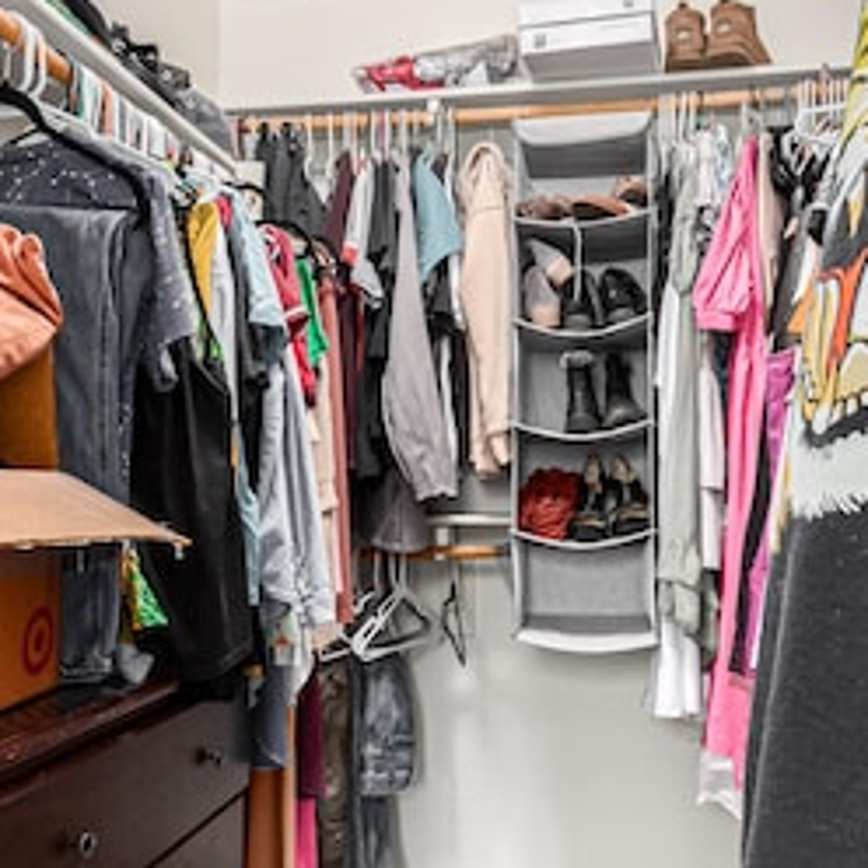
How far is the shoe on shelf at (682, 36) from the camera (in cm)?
224.2
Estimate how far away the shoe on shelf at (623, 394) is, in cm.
235.5
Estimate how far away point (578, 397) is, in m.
2.371
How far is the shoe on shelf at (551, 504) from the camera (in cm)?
238.1
